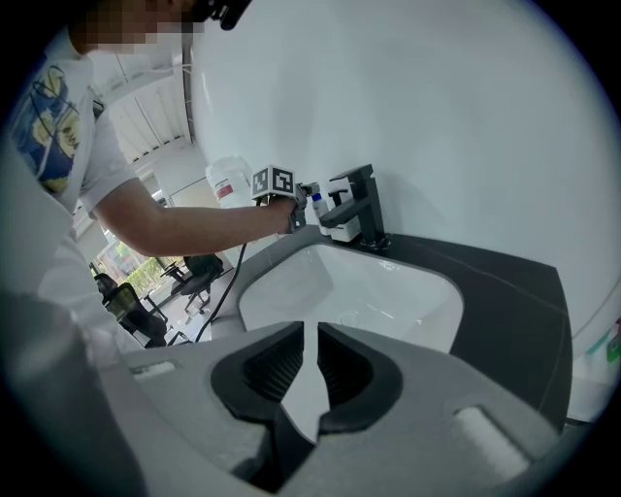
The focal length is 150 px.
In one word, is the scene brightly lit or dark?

Bright

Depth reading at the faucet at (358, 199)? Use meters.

Approx. 0.284 m.

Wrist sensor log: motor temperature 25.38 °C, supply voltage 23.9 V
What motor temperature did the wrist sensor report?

25.38 °C

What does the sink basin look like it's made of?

Glossy white ceramic

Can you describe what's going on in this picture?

A person in a white T-shirt with a printed design is reaching toward the back of a sink, holding a device with a black-and-white marker cube on it. The white basin sits in a dark countertop with a black tap, and the black jaws of a gripper are in the foreground. Office-style chairs can be seen in the background on the left.

